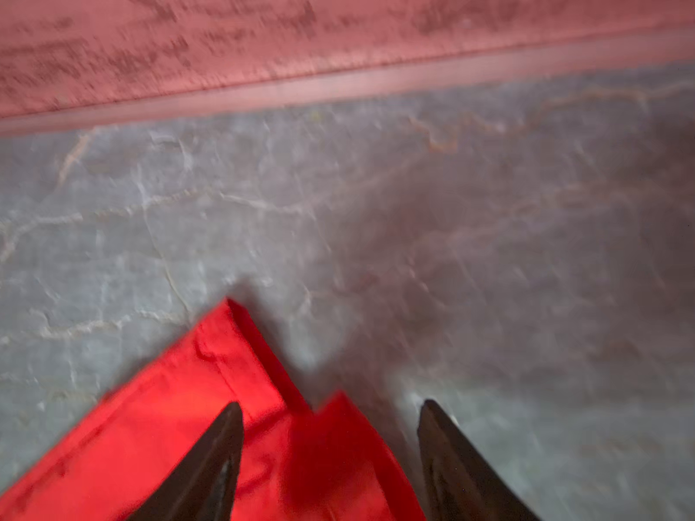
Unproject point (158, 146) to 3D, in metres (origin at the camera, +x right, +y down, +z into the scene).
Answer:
(-0.126, -0.071, 0.184)

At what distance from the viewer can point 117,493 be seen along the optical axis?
0.140m

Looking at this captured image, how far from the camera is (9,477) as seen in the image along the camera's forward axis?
6.41 inches

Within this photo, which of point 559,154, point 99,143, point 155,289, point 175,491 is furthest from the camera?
point 99,143

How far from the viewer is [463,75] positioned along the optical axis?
158mm

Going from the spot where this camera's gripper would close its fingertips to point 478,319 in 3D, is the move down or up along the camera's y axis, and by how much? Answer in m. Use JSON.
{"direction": "up", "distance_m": 0.024}

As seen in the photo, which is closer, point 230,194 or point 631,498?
point 631,498

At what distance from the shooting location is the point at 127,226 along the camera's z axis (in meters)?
0.178

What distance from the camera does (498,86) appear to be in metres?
0.152

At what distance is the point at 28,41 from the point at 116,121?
57 millimetres

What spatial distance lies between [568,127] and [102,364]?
27.6cm

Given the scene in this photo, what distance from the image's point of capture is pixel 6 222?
198mm

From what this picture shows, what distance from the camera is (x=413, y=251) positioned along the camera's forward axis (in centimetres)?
14.6

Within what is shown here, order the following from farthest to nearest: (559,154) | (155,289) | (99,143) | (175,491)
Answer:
(99,143) → (155,289) → (559,154) → (175,491)

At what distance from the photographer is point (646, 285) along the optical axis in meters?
0.128

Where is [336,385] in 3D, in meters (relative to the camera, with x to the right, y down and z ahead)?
(-0.006, 0.056, 0.141)

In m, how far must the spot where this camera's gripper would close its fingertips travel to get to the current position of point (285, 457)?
0.047

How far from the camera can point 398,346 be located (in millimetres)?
139

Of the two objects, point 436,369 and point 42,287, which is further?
point 42,287

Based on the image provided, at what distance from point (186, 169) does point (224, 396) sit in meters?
0.130

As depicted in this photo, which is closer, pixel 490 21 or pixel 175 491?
pixel 175 491

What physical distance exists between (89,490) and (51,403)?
0.204 ft

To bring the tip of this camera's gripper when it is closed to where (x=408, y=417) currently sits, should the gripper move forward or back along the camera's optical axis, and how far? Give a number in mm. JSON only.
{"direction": "forward", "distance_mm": 39}

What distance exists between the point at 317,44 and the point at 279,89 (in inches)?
1.27

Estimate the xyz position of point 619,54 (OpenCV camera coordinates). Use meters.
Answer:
(0.127, -0.091, 0.146)

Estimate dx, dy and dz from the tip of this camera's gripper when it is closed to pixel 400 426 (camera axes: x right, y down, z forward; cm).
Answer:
(3.1, 2.1, 3.9)

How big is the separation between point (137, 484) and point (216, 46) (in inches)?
8.99
